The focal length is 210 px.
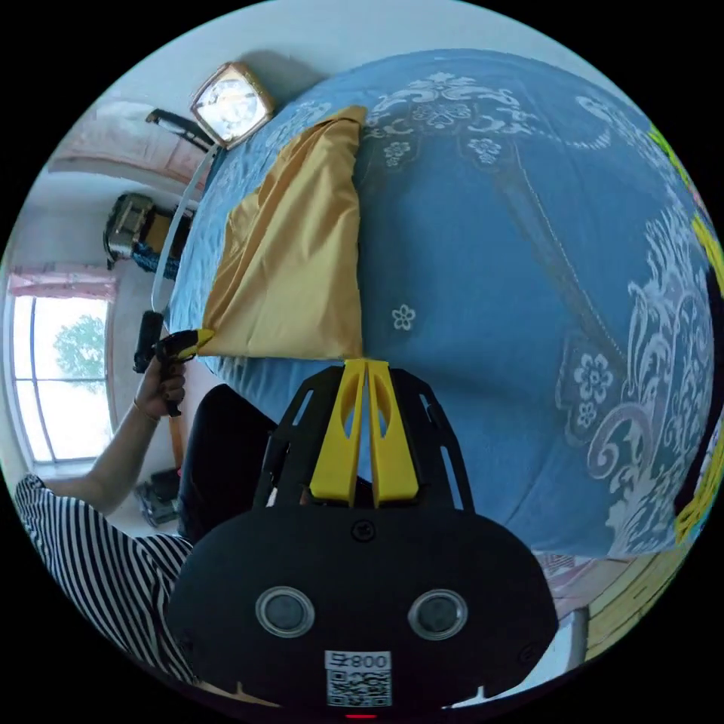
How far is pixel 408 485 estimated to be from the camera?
6.1cm

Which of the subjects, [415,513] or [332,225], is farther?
[332,225]

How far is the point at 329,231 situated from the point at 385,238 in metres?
0.056

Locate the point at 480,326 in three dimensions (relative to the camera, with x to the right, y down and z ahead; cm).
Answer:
(8.4, -3.0, 13.8)

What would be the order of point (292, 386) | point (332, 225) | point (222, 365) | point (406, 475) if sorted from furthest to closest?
1. point (222, 365)
2. point (292, 386)
3. point (332, 225)
4. point (406, 475)

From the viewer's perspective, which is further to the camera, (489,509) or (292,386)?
(292,386)

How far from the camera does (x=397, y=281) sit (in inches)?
6.71

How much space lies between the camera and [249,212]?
0.276 meters

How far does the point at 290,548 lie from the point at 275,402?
0.728 feet

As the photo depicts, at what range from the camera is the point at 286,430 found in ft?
0.253

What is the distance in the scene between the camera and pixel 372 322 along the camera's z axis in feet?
0.597

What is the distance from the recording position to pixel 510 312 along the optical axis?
0.128 meters

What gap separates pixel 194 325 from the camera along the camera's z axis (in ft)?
1.400

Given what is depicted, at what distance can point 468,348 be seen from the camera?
142mm

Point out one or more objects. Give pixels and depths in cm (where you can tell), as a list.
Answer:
- blue patterned bedspread (528,265): 11.9 cm
- clock (229,102)

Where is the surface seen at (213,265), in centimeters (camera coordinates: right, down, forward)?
(-35.3, -23.9, 38.5)

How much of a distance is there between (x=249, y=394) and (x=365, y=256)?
0.776ft
